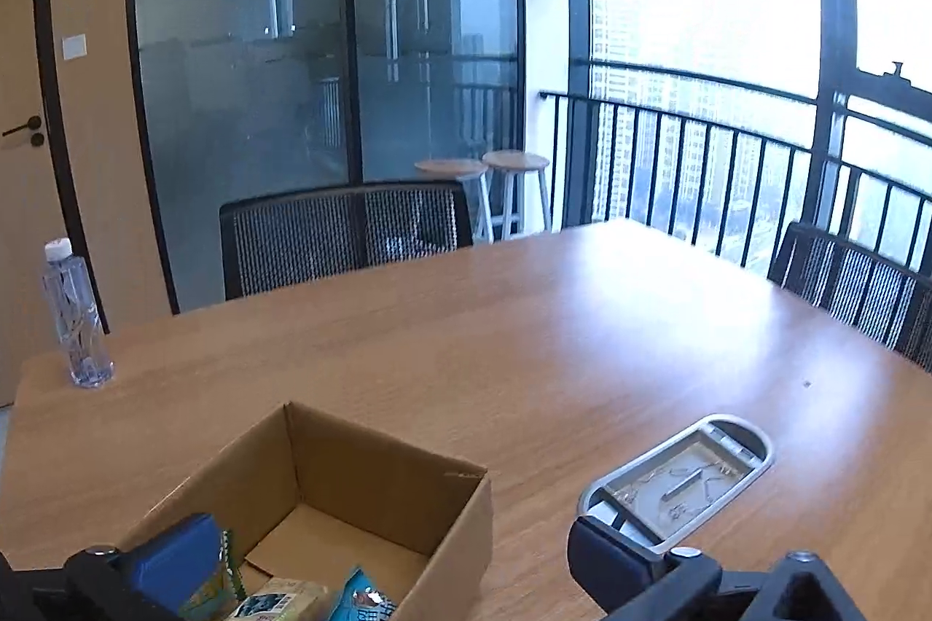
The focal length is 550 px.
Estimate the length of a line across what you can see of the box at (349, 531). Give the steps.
Real span ≈ 18.6 cm
Edge pixels: (210, 462), (476, 595)
Span in the image = √((476 - 210)² + (595 - 462)²) = 297 px
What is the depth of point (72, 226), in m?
1.686
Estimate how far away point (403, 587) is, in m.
0.359
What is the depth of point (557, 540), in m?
0.395
